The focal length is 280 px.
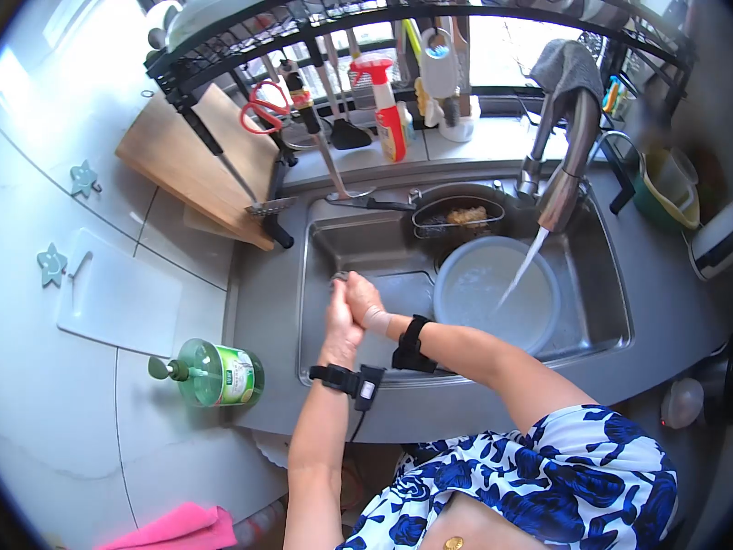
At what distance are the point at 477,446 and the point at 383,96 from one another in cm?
61.1

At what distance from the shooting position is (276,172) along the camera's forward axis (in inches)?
24.22

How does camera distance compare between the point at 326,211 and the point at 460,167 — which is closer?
the point at 460,167

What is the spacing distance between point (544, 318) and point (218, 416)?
0.786 metres

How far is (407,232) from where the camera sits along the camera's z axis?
2.412ft

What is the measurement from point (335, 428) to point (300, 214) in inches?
19.57

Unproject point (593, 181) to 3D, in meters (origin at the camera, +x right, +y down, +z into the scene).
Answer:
(0.580, -0.235, 0.516)

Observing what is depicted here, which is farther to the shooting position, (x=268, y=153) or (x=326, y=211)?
(x=326, y=211)

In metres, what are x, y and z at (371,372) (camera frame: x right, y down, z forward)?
(0.008, 0.150, 0.415)

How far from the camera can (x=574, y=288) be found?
0.659 metres

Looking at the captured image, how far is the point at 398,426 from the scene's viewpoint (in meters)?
0.494

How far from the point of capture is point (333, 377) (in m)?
0.396

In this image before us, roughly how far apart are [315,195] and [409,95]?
34.2 centimetres

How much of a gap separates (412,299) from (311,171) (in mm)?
448

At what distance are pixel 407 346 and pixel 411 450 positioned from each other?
22.5 cm

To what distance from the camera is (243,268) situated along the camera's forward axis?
64.8 cm

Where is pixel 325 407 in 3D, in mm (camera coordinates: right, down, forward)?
(-59, 189, 369)

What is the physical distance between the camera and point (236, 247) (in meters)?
0.656

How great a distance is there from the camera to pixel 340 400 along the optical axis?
387mm

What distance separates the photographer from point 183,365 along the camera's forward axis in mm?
371
